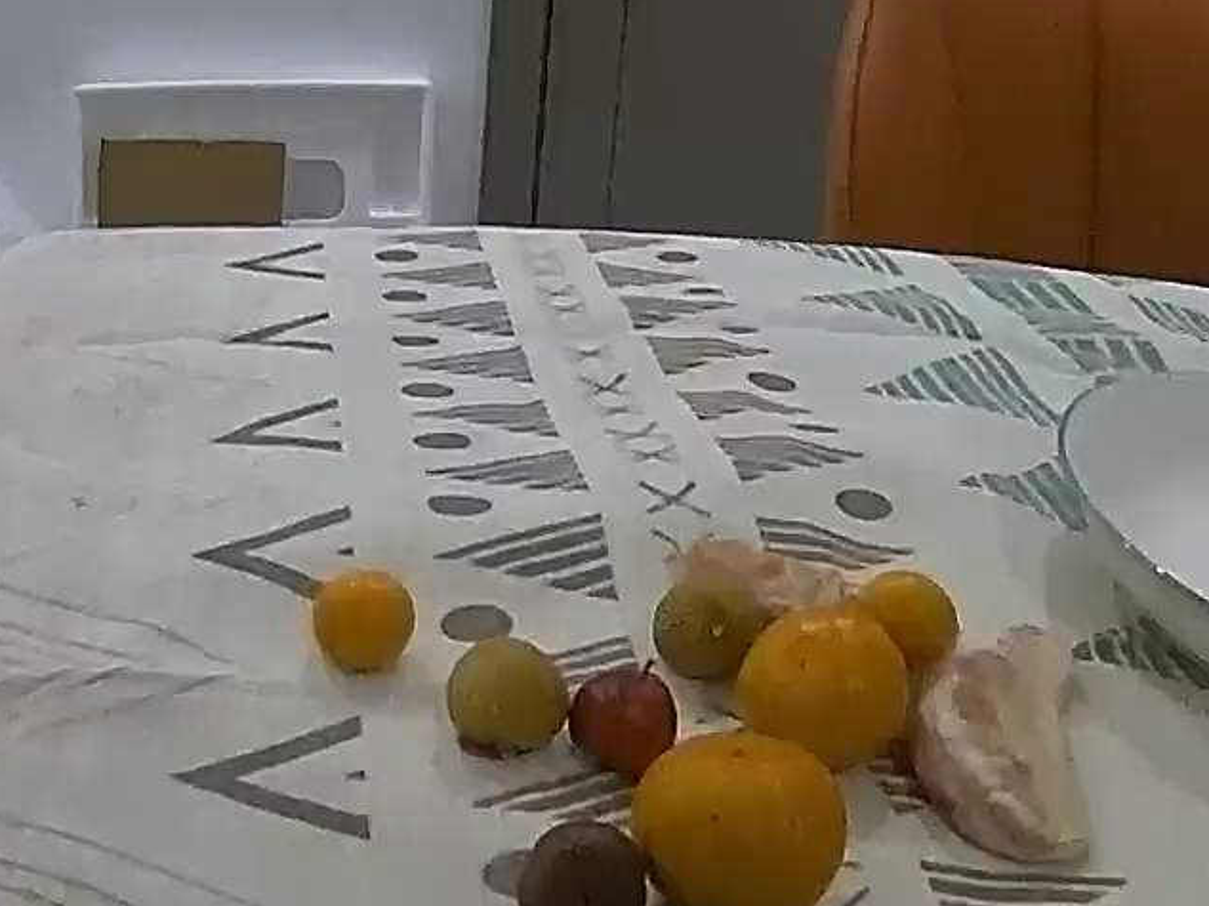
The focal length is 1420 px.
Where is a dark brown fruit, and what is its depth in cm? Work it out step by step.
Position in the image: (586, 874)
Opposite edges: (515, 894), (645, 894)
Span in the image = 645 - 515 = 130 px
Physical span: about 2.5 cm
Depth = focal length * physical span / span in the image = 1420 * 2.5 / 130 = 27.3 cm
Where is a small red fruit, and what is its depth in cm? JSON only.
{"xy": [618, 710], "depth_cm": 32.0}
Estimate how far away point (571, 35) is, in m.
1.729
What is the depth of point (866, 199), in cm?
81.7
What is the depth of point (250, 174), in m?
1.746
